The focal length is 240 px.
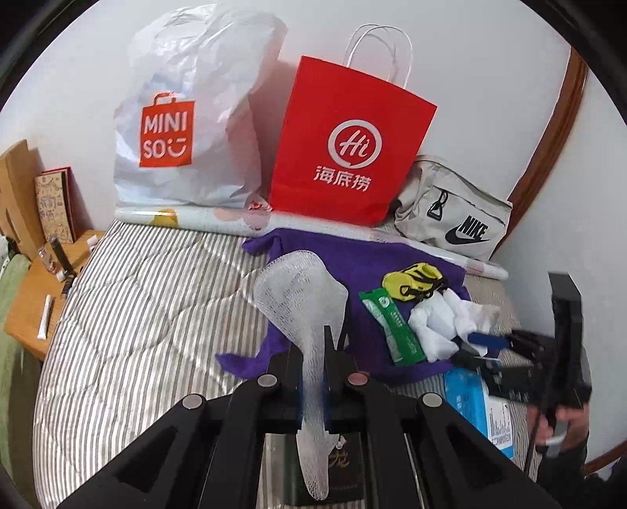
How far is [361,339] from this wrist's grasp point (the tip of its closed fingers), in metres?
0.178

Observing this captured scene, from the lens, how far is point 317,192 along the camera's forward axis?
1.304 ft

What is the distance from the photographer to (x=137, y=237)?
29.8 cm

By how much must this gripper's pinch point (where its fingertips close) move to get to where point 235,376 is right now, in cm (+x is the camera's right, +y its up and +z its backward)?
(-7.7, -7.4, -9.5)

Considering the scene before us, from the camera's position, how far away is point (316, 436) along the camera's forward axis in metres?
0.098

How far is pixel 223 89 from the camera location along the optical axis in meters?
0.217

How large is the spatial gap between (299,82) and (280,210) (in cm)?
22.8

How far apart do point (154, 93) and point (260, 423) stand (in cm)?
35.4

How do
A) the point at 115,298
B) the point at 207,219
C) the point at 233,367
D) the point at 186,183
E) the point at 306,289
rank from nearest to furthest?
the point at 306,289 < the point at 233,367 < the point at 115,298 < the point at 186,183 < the point at 207,219

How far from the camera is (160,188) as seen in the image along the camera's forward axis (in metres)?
0.284

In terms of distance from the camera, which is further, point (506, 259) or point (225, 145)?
point (506, 259)

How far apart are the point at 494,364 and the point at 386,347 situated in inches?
5.58

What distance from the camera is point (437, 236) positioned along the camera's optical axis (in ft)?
1.432

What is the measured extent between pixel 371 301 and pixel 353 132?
25.2 cm

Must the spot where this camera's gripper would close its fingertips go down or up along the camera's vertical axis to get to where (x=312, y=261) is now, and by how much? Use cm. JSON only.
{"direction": "up", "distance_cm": 4.1}

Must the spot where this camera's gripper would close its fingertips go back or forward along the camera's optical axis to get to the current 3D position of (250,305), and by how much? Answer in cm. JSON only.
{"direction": "forward", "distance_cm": 15.7}

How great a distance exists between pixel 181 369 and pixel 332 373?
20.2cm

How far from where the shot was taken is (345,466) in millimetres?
139

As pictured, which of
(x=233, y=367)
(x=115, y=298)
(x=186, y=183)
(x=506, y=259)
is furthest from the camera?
(x=506, y=259)

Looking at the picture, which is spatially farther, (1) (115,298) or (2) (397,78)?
(2) (397,78)

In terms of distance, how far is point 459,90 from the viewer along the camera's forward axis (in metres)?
0.331

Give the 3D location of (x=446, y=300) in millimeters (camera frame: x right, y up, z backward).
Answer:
(216, -44, -334)

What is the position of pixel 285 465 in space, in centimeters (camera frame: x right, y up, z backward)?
(-2.3, -18.4, -17.4)

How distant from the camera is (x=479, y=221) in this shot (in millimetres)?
422

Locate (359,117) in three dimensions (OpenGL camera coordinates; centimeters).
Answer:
(7.3, 22.8, -29.7)

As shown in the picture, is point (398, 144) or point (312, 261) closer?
point (312, 261)

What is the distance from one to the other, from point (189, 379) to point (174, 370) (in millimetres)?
19
